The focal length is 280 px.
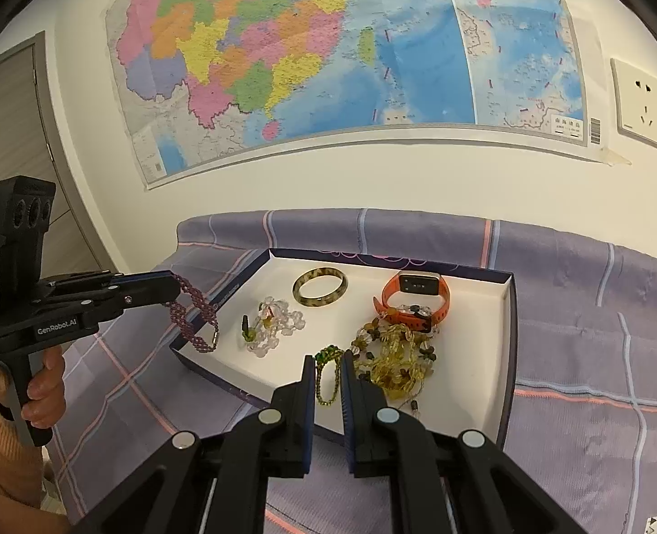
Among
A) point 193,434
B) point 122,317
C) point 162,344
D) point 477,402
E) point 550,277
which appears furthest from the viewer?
point 122,317

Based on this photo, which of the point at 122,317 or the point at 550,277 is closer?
the point at 550,277

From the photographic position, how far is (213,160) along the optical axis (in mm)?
462

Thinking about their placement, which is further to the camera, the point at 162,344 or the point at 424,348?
the point at 162,344

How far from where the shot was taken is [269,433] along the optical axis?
6.7cm

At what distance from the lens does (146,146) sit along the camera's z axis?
1.766ft

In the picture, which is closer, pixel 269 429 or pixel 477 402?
pixel 269 429

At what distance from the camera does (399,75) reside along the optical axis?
0.250m

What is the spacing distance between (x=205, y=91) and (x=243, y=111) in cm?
9.9

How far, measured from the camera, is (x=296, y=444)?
6.6 centimetres

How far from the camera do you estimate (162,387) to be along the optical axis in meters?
0.234

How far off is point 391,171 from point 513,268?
0.627 ft

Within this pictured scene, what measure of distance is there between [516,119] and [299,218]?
1.076 ft

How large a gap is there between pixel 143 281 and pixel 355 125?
288 millimetres

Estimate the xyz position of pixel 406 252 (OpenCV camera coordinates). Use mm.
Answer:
(100, -19, 348)

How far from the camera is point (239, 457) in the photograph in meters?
0.055

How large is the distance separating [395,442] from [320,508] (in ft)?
0.398

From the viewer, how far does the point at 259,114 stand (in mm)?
363

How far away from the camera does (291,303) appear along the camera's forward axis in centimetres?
30.5

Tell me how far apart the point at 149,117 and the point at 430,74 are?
59.1 centimetres

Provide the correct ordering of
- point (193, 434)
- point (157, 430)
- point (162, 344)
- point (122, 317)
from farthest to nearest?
point (122, 317) > point (162, 344) > point (157, 430) > point (193, 434)

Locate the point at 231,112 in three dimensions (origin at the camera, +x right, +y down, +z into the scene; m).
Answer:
(-0.153, -0.254, 0.381)

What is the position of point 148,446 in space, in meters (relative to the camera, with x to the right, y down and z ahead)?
(-0.167, 0.160, 0.175)
